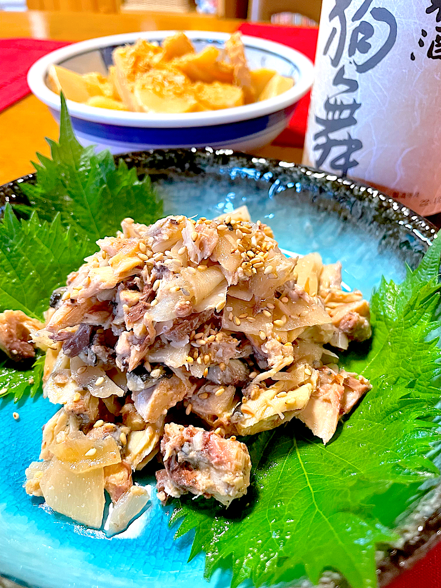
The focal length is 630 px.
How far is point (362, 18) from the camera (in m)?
0.298
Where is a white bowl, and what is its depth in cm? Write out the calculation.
Location: (183, 124)
Endpoints: (32, 92), (298, 99)
Size in pixels = √((298 − 32)² + (99 − 92)²) = 266 px
Physical size ≈ 16.0 cm
Distance from the camera = focal length × physical size / size in pixels = 630 × 16.0 / 266 = 37.9 cm
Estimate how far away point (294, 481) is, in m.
0.257
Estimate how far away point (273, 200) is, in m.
0.345
